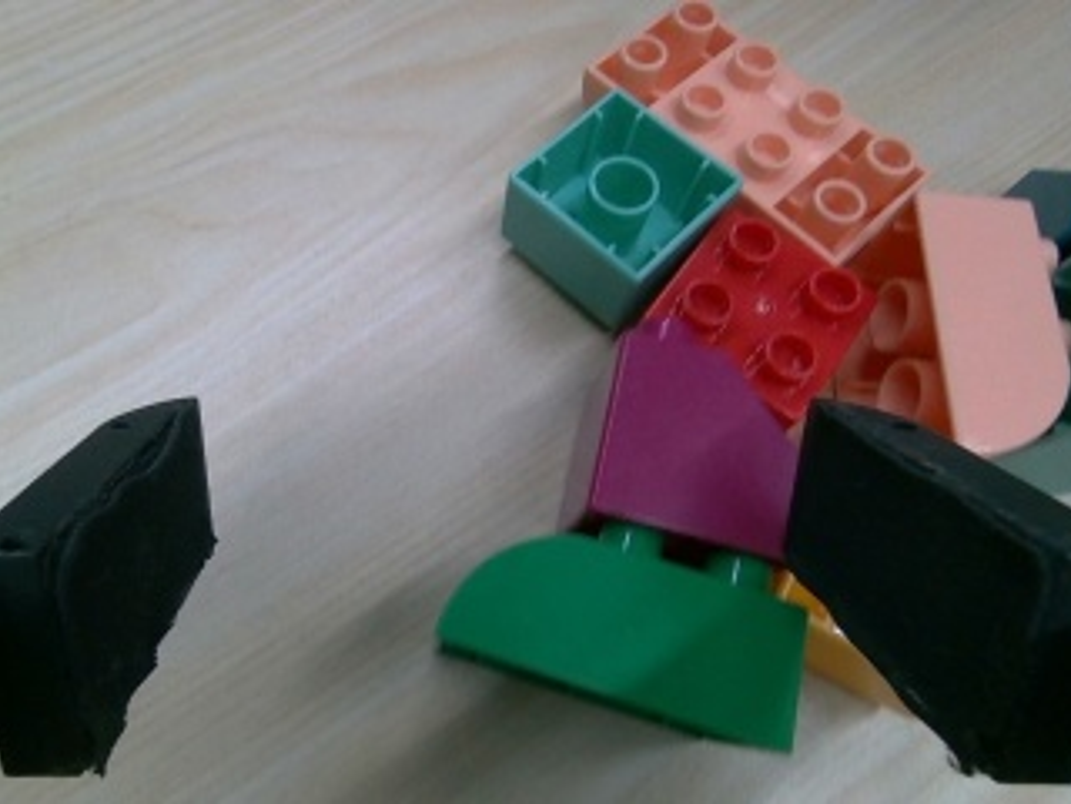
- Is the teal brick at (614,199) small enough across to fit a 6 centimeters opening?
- Yes
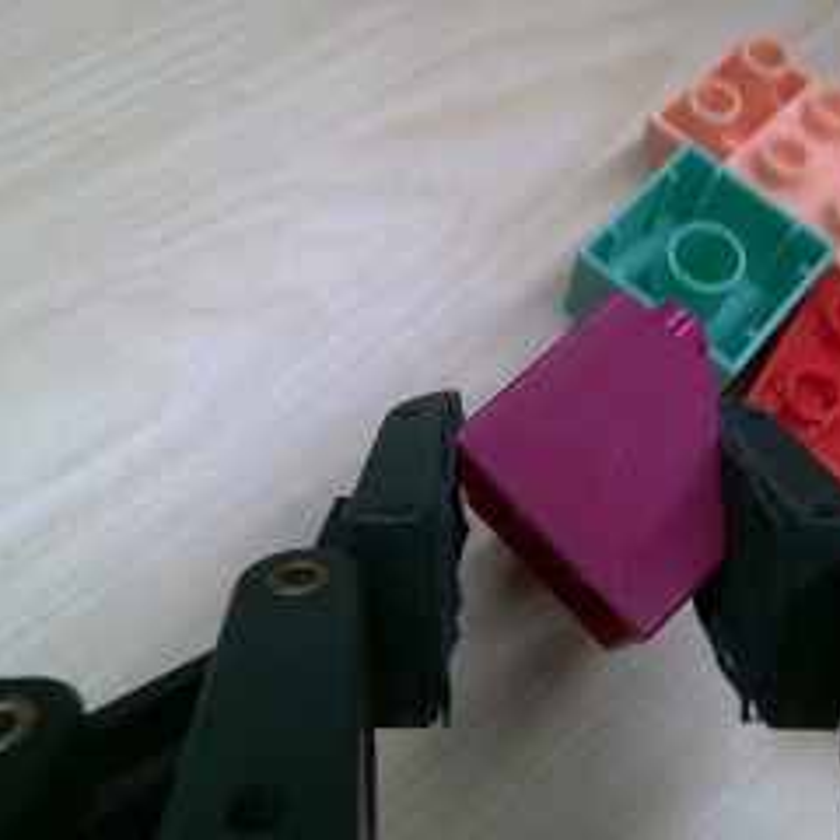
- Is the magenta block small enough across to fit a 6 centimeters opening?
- Yes
